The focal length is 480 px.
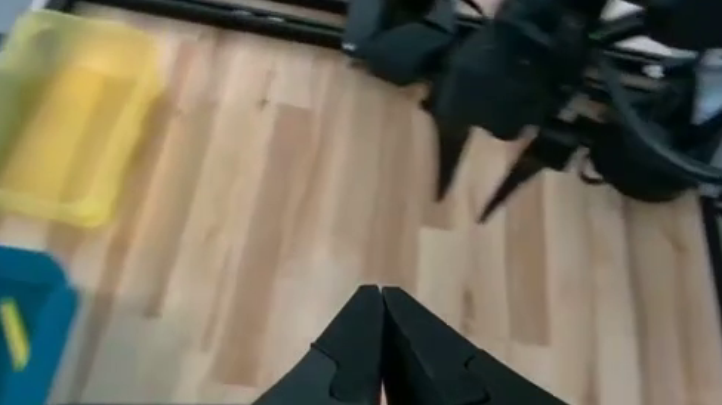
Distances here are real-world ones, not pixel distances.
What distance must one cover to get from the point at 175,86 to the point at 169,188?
126mm

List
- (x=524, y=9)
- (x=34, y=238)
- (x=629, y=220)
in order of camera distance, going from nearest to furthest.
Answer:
(x=524, y=9) → (x=34, y=238) → (x=629, y=220)

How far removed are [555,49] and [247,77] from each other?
0.373m

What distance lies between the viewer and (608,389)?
0.447 meters

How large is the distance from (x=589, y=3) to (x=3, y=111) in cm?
49.0

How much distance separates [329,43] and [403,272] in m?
0.290

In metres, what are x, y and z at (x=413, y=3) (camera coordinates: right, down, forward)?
(0.053, -0.204, 0.506)

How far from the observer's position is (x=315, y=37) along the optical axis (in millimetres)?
573

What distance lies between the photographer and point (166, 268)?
0.430 m

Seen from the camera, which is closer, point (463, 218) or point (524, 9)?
point (524, 9)

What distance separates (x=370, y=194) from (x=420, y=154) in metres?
0.078

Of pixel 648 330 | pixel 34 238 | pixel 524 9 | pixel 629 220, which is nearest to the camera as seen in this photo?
pixel 524 9

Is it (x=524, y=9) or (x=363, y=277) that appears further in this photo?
(x=363, y=277)

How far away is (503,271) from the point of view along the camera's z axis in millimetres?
485

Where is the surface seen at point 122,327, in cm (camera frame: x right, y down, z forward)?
(-20.7, 10.8, 40.1)

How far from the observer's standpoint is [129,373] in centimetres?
38.6

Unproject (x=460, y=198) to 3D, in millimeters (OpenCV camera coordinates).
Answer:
(105, -3, 515)

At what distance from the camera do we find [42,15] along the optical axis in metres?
0.463

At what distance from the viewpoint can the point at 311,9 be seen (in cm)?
59.0

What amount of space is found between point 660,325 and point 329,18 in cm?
49.7

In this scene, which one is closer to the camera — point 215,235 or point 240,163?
point 215,235

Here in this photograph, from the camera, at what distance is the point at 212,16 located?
1.842ft

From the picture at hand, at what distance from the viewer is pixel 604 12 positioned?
0.275 metres
